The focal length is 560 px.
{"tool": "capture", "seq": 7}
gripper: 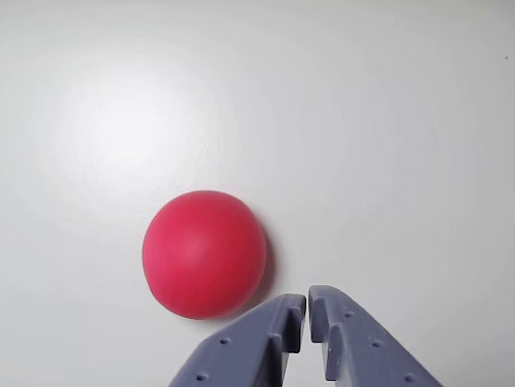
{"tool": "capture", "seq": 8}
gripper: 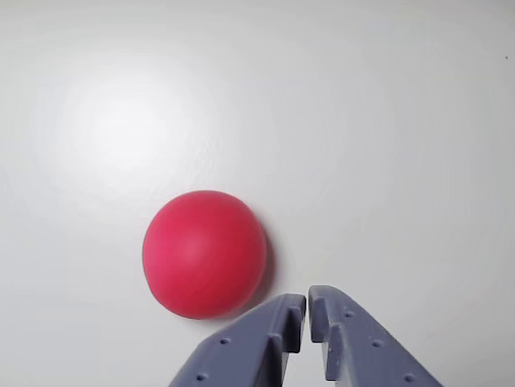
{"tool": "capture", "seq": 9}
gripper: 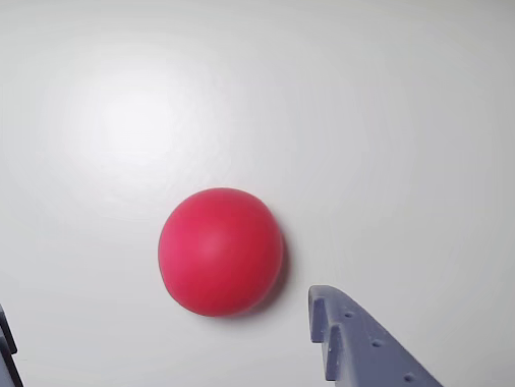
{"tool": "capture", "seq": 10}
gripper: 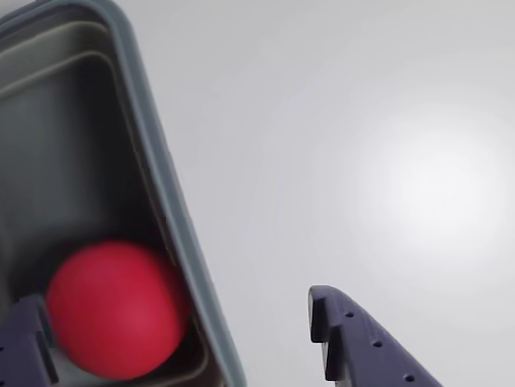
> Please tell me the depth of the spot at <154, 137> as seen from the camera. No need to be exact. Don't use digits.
nineteen centimetres
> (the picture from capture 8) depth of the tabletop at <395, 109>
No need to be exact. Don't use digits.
thirty centimetres
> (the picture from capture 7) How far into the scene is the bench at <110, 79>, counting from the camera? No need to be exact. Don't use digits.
thirty-one centimetres
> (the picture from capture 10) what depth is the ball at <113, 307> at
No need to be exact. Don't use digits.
twenty-one centimetres
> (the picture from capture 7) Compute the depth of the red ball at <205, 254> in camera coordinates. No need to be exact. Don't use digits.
twenty-three centimetres
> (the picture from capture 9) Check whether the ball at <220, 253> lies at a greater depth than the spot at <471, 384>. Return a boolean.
false
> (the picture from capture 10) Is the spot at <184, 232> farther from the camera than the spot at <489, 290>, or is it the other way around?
the spot at <489, 290>
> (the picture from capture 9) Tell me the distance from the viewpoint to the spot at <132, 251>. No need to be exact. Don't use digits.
thirty centimetres
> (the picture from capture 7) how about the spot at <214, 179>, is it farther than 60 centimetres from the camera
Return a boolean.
false
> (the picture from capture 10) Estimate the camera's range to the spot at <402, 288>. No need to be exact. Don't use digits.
twenty-six centimetres
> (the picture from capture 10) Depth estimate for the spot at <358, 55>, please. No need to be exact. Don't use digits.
twenty-six centimetres
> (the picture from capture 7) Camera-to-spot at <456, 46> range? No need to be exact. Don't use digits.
thirty-one centimetres
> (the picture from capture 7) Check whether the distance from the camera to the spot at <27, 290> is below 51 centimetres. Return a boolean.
true
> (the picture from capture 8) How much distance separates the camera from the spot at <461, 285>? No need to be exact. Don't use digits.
twenty-nine centimetres
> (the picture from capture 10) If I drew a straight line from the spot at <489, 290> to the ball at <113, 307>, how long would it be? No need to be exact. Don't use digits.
eighteen centimetres
